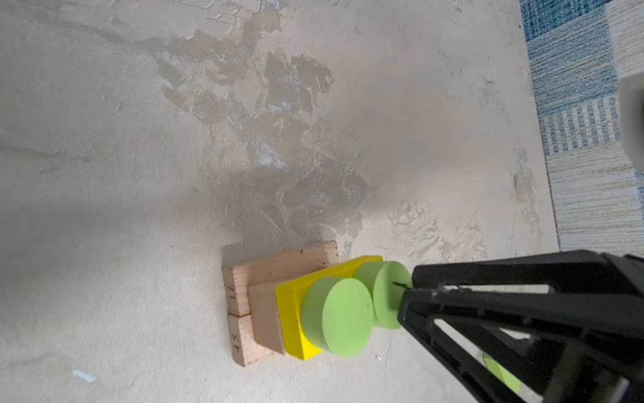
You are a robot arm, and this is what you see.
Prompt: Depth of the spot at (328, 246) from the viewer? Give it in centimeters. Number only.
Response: 20.9

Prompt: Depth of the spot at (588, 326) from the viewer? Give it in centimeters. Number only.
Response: 10.0

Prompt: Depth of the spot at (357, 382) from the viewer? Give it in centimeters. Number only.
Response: 22.8

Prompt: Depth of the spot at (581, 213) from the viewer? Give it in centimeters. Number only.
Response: 56.6

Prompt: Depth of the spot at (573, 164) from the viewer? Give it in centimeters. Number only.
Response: 56.9

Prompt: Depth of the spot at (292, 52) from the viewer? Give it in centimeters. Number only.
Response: 23.1

